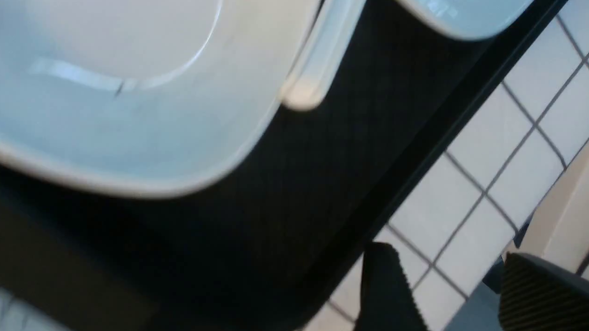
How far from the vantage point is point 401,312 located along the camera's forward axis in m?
0.081

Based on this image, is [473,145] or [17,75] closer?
[17,75]

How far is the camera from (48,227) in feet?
0.449

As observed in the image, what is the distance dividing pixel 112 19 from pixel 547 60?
21.4 centimetres

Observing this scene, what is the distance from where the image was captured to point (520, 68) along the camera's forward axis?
0.221 m

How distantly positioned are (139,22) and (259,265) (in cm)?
11.2

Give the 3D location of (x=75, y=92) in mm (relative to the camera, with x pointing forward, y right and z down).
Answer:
(153, -79, -26)

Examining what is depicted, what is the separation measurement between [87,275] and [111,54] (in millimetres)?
79

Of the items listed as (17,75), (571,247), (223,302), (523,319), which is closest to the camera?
(523,319)

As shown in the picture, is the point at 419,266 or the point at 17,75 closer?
the point at 17,75

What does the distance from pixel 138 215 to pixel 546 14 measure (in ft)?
0.701

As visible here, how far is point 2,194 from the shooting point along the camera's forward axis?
0.132m

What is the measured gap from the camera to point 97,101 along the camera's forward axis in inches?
6.16

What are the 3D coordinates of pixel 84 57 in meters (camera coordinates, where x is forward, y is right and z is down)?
(0.153, -0.075, -0.039)

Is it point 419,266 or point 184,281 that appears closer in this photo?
point 184,281

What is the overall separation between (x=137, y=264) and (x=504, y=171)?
0.191m

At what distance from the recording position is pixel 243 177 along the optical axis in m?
0.182

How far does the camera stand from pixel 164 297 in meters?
0.159

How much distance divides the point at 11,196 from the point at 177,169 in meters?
0.055

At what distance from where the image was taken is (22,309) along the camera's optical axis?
16.6 centimetres

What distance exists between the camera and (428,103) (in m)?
0.205

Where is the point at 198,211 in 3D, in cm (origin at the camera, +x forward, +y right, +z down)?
(17.8, -4.1, 2.0)

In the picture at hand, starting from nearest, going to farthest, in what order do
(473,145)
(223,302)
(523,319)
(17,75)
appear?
1. (523,319)
2. (17,75)
3. (223,302)
4. (473,145)
